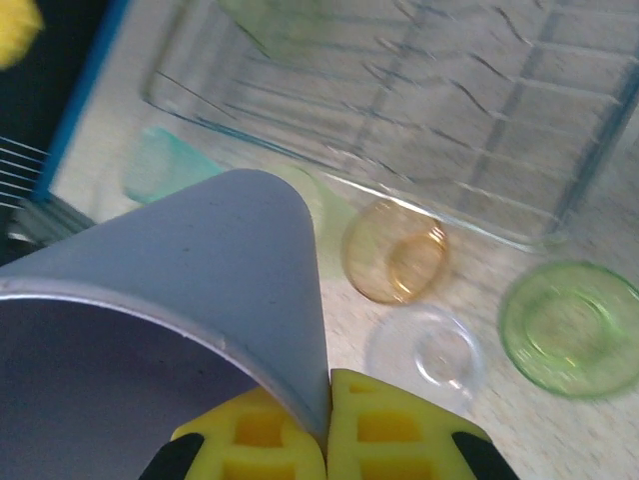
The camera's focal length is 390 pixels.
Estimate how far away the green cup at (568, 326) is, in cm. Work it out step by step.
True size ≈ 9.5 cm
Opposite edges: (568, 261), (568, 397)
Apparent size = 397 − 261 = 136 px
Depth = focal length × true size / apparent size = 390 × 9.5 / 136 = 27.2 cm
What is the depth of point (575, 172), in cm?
29.1
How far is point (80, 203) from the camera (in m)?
0.613
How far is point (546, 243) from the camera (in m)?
0.291
